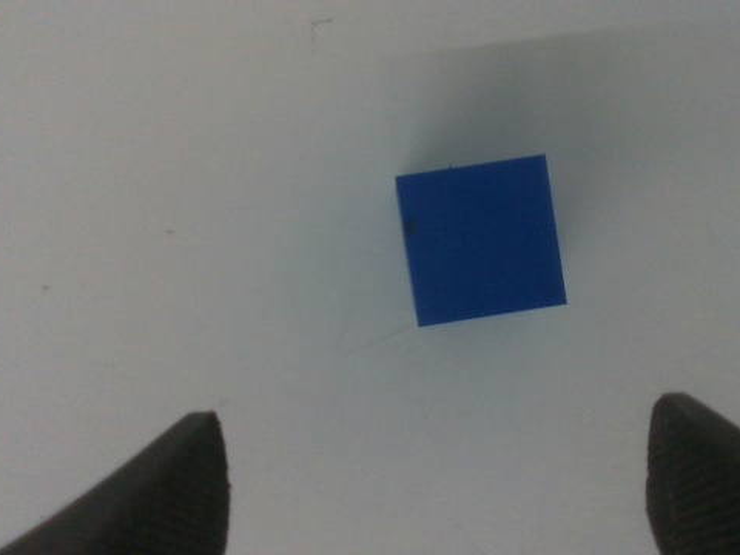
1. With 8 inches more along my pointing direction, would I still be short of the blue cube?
no
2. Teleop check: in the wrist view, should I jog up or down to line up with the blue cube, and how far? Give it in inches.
up: 0.3 inches
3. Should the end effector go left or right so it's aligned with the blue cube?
right
